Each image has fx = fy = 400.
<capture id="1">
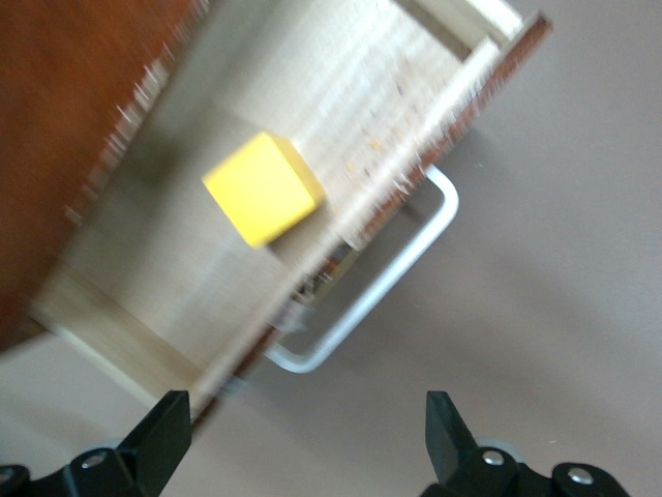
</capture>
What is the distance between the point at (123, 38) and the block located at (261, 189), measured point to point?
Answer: 96mm
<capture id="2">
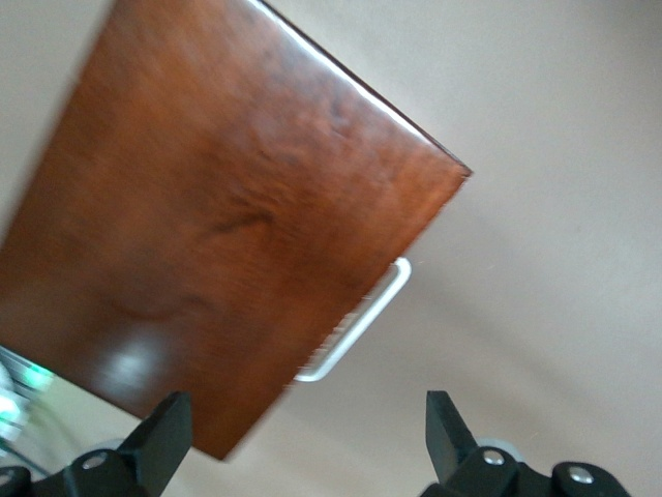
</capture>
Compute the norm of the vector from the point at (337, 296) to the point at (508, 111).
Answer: 321mm
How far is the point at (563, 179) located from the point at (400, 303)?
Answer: 257mm
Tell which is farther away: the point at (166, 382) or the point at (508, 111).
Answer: the point at (508, 111)
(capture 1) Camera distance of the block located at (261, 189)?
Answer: 231mm
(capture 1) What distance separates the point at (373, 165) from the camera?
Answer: 270mm
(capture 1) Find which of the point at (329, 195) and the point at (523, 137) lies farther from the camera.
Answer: the point at (523, 137)
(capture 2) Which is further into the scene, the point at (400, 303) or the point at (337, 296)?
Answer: the point at (400, 303)
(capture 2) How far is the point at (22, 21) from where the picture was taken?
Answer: 443mm
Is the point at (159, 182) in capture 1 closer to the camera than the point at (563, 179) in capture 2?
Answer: yes
